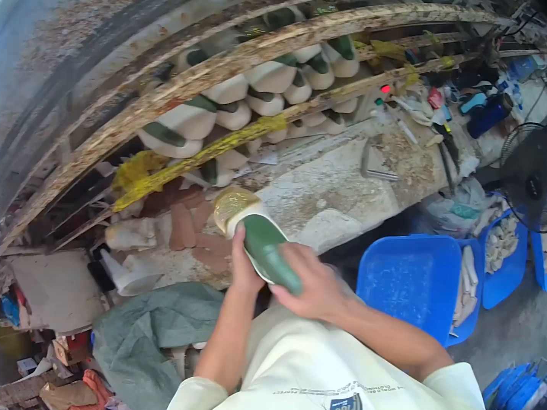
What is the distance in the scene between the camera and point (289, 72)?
0.383 meters

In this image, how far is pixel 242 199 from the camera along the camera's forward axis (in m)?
0.488

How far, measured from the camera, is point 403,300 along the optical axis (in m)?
0.878

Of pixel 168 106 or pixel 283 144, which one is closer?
pixel 168 106

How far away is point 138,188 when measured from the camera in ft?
1.691

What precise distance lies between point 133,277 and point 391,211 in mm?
873

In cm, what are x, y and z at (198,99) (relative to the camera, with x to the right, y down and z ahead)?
(-15.1, -22.2, 43.8)

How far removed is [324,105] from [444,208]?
755mm

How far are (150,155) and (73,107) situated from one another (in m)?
0.239

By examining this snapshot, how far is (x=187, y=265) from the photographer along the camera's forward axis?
2.542 ft

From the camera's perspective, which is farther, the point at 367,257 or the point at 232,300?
the point at 367,257

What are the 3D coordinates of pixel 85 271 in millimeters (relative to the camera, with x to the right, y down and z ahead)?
(-778, 282, 718)

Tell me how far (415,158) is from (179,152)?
2.479 feet

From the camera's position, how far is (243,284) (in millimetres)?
416

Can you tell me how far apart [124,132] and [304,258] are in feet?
1.113

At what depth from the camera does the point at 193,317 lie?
61.2 cm

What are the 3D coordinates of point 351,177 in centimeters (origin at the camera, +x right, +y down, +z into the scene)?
(25.8, -8.9, 73.6)

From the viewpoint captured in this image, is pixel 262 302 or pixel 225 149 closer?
pixel 225 149

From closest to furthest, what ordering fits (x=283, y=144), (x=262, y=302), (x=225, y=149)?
(x=225, y=149) < (x=262, y=302) < (x=283, y=144)

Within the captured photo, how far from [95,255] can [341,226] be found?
3.324 feet

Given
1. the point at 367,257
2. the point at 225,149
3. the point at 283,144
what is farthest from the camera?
the point at 367,257

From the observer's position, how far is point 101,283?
815mm

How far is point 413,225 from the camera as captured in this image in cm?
121.7
